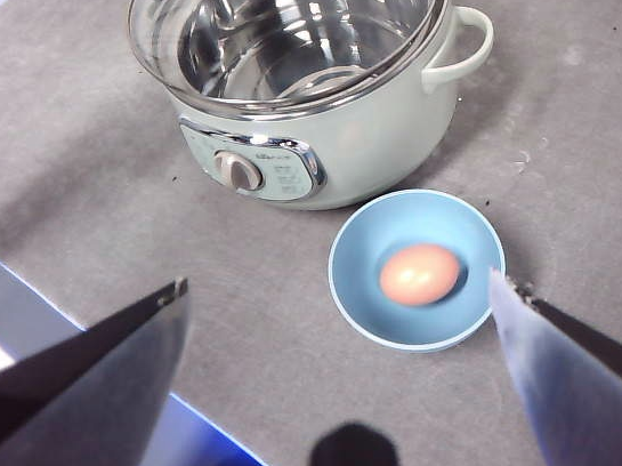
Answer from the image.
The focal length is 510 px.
Prompt: If I flick the egg at column 419, row 274 sideways toward whichever left-or-right border of the image is farthest, does it go right or left?
Response: Left.

Prompt: If this photo were rotated a quarter turn counterclockwise, would the egg at column 419, row 274 end up above or below the lid?
Response: Above.

Prompt: Nudging the lid sideways with fingers on its left side in the camera's view: away from the gripper or toward the gripper?
Response: Toward the gripper.

